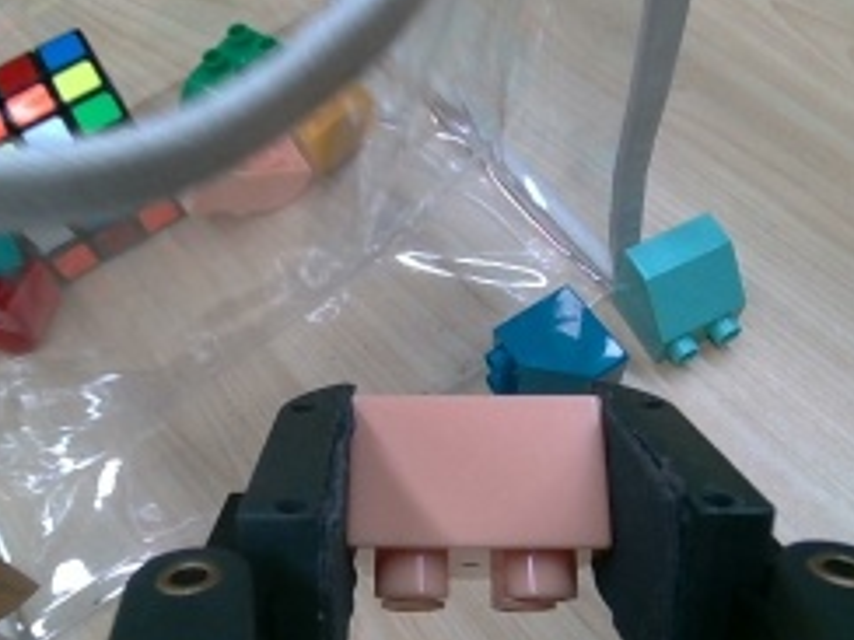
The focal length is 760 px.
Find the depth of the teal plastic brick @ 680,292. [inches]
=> Approximately 9.5 in
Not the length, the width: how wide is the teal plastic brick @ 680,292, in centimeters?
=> Approximately 3.7 cm
